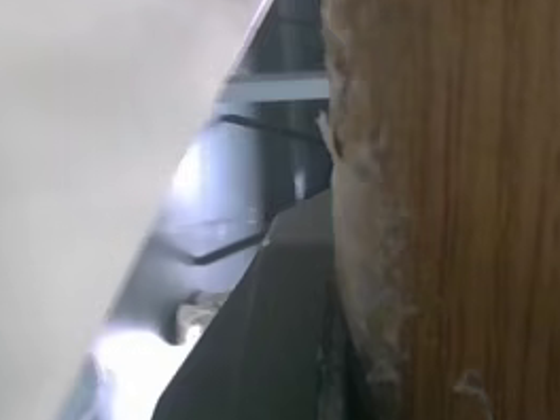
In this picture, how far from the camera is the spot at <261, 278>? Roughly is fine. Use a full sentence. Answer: From the viewpoint of this photo, the spot at <261, 278> is 7 centimetres away.
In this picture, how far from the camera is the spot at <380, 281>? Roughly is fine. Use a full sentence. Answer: From the viewpoint of this photo, the spot at <380, 281> is 6 centimetres away.
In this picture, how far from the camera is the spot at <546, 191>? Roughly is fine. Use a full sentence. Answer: From the viewpoint of this photo, the spot at <546, 191> is 6 centimetres away.
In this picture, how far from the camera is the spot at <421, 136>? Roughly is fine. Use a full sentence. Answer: From the viewpoint of this photo, the spot at <421, 136> is 6 centimetres away.
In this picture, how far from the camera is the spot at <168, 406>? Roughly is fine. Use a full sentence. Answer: From the viewpoint of this photo, the spot at <168, 406> is 6 centimetres away.
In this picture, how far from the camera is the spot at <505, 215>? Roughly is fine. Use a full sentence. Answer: From the viewpoint of this photo, the spot at <505, 215> is 6 centimetres away.
